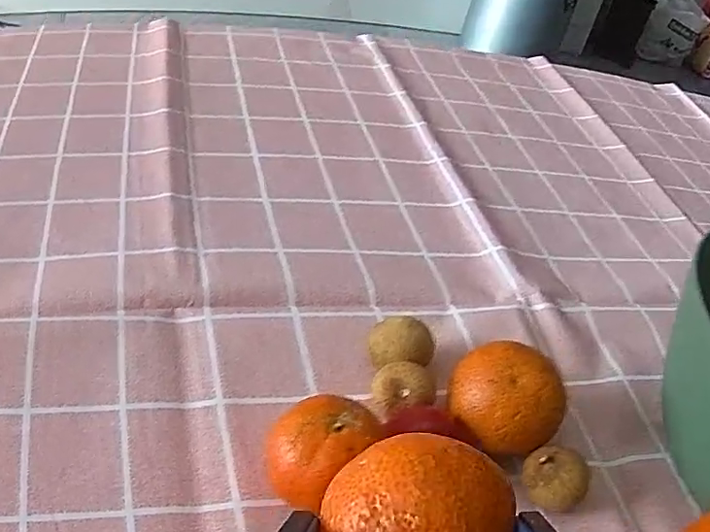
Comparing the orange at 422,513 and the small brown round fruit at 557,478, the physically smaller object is the small brown round fruit.
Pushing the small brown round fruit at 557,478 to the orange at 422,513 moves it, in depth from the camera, closer
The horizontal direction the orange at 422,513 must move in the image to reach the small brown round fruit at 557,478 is right.
